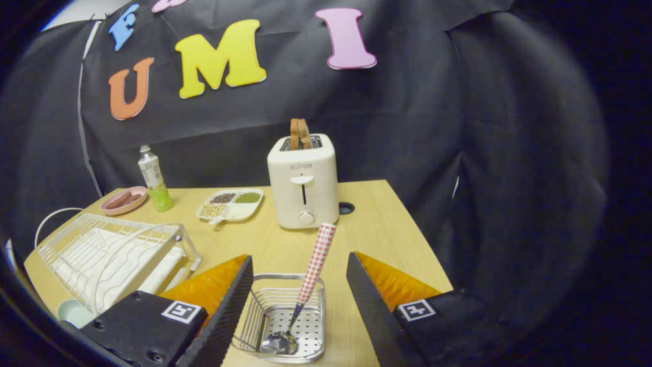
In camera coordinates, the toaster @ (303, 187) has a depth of 13.6 in.
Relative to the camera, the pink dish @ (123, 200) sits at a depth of 19.2 in.
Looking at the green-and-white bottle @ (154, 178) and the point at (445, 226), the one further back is the point at (445, 226).
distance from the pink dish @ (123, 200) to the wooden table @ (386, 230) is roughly 33.5 in
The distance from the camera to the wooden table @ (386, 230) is 14.7 in.
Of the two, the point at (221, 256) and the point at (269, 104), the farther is the point at (269, 104).
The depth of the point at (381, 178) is 28.9 in.
